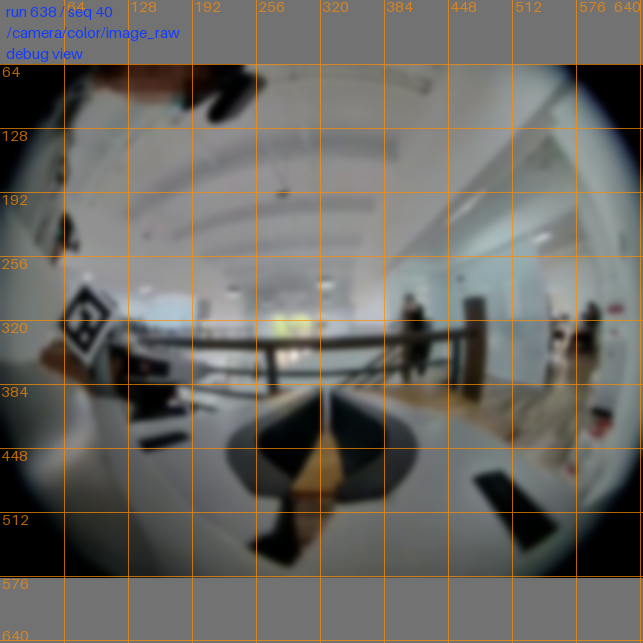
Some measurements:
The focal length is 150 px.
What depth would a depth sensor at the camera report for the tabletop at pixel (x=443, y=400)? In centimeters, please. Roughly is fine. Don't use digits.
fifty-four centimetres
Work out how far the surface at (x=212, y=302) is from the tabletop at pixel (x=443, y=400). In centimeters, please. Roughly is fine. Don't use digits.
six hundred ninety-two centimetres
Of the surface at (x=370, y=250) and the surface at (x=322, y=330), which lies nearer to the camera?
the surface at (x=370, y=250)
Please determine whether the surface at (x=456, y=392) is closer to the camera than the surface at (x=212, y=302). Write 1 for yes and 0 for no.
1
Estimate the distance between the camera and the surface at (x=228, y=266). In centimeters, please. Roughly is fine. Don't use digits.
five hundred thirty-one centimetres
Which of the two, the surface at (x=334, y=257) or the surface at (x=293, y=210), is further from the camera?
the surface at (x=334, y=257)
